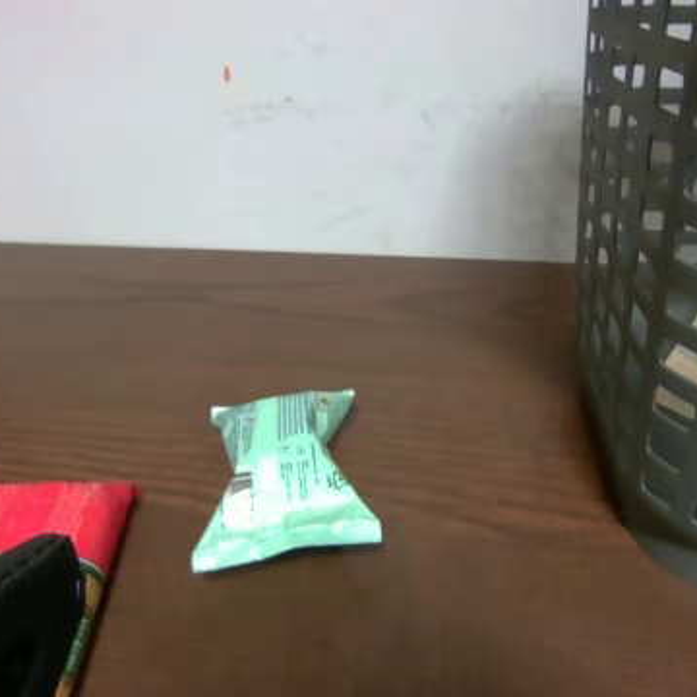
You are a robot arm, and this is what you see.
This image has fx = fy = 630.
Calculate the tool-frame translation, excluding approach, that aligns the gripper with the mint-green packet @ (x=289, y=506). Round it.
left 2 in; down 5 in
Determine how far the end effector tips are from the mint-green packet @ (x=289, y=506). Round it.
8 in
